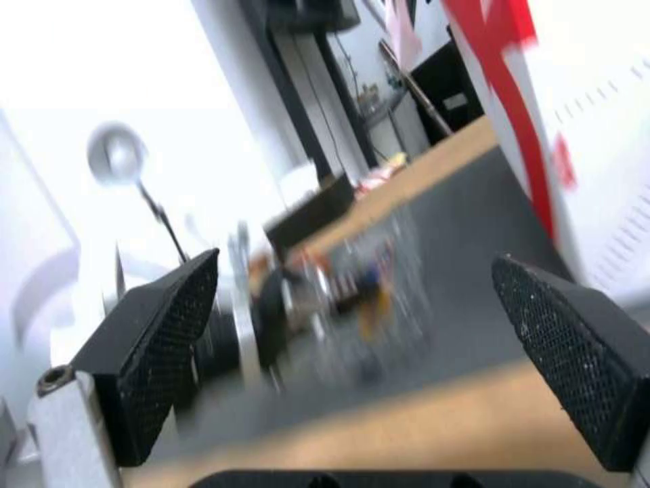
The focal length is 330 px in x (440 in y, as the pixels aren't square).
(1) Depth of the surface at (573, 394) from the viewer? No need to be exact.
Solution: About 83 mm
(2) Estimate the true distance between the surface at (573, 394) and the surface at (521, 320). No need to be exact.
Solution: About 23 mm
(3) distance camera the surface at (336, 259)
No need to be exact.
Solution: About 590 mm
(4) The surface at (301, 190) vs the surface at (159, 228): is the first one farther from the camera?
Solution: No
